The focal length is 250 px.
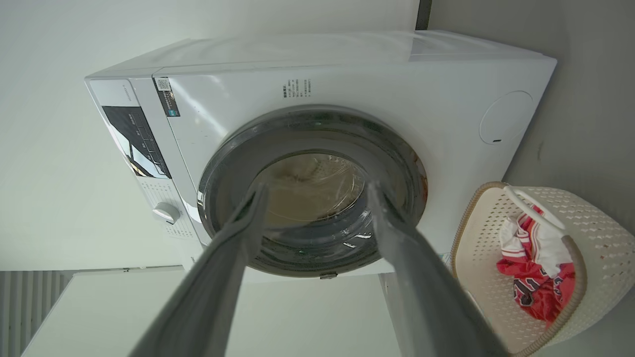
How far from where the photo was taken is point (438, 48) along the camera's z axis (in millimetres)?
503

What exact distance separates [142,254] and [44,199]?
1.858ft

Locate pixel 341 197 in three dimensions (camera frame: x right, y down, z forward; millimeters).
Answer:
(65, 56, 610)

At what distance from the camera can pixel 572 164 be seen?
17.23 inches

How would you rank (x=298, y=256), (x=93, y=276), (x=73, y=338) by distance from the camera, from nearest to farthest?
1. (x=298, y=256)
2. (x=73, y=338)
3. (x=93, y=276)

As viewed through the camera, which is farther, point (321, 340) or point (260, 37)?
point (321, 340)

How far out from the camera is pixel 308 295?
1448mm

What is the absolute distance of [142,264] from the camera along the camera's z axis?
1.548 metres

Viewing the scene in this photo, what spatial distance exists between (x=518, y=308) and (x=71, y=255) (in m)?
2.172

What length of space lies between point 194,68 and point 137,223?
130.8 centimetres

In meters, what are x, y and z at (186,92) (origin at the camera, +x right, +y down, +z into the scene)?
(-0.213, -0.136, 0.402)

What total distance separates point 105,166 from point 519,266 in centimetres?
155.9

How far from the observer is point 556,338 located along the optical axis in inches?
14.35

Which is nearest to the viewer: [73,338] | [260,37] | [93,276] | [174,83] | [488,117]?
[174,83]

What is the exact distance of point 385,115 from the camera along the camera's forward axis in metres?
0.450

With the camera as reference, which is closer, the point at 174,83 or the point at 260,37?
the point at 174,83

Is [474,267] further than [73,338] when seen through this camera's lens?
No

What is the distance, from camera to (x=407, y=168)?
0.476 metres

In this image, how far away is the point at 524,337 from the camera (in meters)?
0.453

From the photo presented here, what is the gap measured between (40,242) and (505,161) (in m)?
2.267

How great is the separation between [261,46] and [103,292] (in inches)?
69.97

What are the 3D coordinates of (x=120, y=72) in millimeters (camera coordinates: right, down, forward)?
(-330, -174, 406)

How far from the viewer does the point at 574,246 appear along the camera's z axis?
0.300 meters
